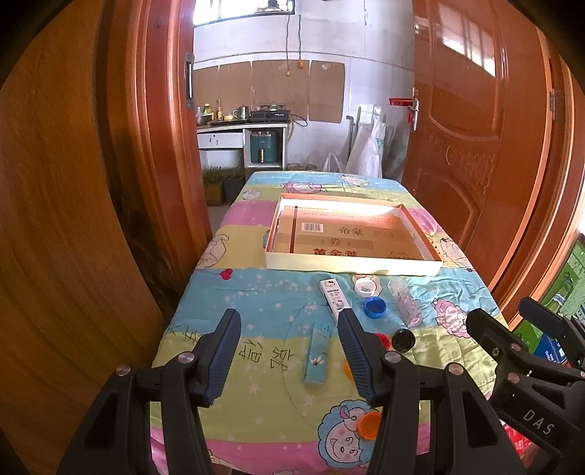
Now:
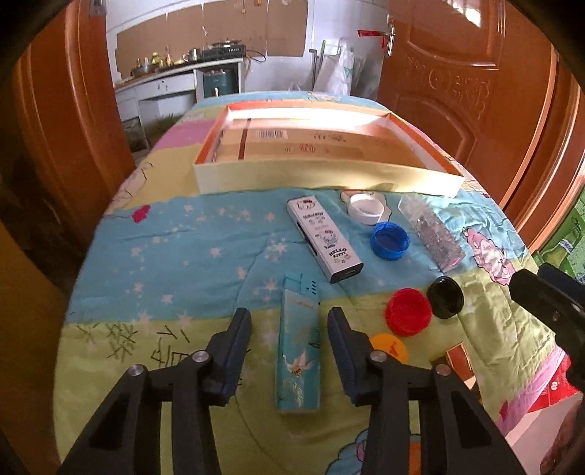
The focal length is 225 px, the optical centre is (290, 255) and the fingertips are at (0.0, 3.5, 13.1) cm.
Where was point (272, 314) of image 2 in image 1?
[306, 339]
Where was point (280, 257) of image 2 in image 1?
[312, 312]
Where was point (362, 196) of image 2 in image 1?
[364, 279]
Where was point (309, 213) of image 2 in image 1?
[331, 289]
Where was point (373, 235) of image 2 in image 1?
[365, 304]
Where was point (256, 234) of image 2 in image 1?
[300, 298]
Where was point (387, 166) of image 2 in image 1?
[383, 260]
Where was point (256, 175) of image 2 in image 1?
[302, 262]
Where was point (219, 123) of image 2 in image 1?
[276, 213]
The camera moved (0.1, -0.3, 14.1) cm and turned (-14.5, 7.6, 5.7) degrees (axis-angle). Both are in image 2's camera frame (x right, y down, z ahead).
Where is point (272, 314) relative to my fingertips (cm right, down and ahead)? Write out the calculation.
Same point in image 1: (306, 339)
Lens distortion: too large to triangulate
Estimated depth ≈ 13.0 cm
Right of the camera = (x − centre x) × depth / focal length = (272 − 290) × 13.0 / 225 = -1.0 cm
Down from the camera = (y − centre y) × depth / focal length = (314 − 255) × 13.0 / 225 = 3.4 cm
From the fingertips = (right, down, depth) − fingertips = (-1.0, 3.4, 13.0) − (0.0, 3.5, 13.1) = (-1.0, -0.1, -0.1) cm
Between the fingers? yes
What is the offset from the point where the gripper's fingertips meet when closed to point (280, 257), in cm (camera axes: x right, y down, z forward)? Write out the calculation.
Same point in image 1: (312, 312)
Lens distortion: small
Corrected for the turn = (312, 312) rotated by (14.5, -7.6, -5.7) degrees = (284, 253)
Shift in x = 284 − 280 = 4 px, too small to triangulate
Estimated depth ≈ 15.7 cm
Right of the camera = (x − centre x) × depth / focal length = (280 − 290) × 15.7 / 225 = -0.7 cm
Down from the camera = (y − centre y) × depth / focal length = (257 − 255) × 15.7 / 225 = 0.1 cm
From the fingertips = (right, down, depth) − fingertips = (-0.7, 0.1, 15.7) − (0.0, 3.5, 13.1) = (-0.7, -3.4, 2.6) cm
Between the fingers? no
